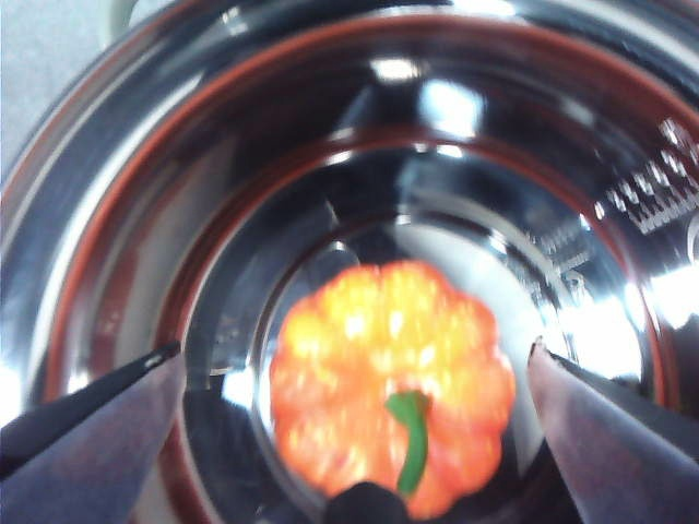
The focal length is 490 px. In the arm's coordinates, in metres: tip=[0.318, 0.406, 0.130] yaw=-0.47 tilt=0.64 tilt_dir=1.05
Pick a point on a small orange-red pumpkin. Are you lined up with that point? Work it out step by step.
Small orange-red pumpkin: at (392, 384)
Spot straight below the gripper: (357, 356)
Offset right in the image ~ 0.009 m
Offset up in the image ~ -0.008 m
Image right, in the arm's axes = (cos(yaw), sin(yaw)) = (cos(-0.47), sin(-0.47)) = (0.892, -0.453)
Image up, in the arm's axes = (-sin(yaw), cos(yaw)) = (0.453, 0.892)
Move = offset right * image right + offset up * image up = 0.009 * (0.892, -0.453) + (-0.008) * (0.453, 0.892) = (0.004, -0.011) m
Target = tip + move = (0.318, 0.406) + (0.004, -0.011) = (0.322, 0.395) m
Distance to move = sqrt(0.004**2 + (-0.011)**2) = 0.012 m
Lined up (within 0.02 m)? 0.012 < 0.02, so yes
